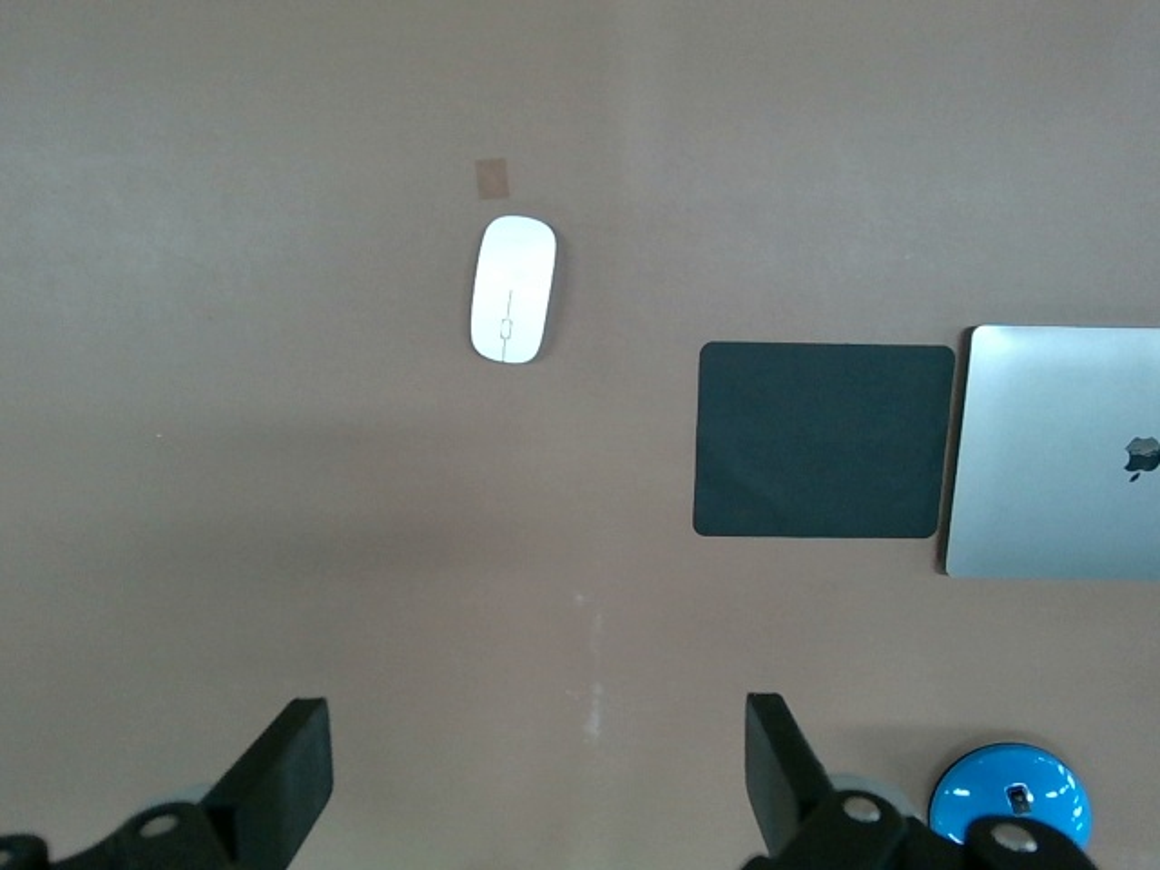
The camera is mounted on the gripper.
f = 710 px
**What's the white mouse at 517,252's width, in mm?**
The physical width of the white mouse at 517,252 comes out to 58 mm.

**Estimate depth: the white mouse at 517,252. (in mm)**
The white mouse at 517,252 has a depth from the camera of 541 mm.

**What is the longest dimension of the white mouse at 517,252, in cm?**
The physical length of the white mouse at 517,252 comes to roughly 11.3 cm.

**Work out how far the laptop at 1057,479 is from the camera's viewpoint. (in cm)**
The estimated depth of the laptop at 1057,479 from the camera is 58.1 cm.

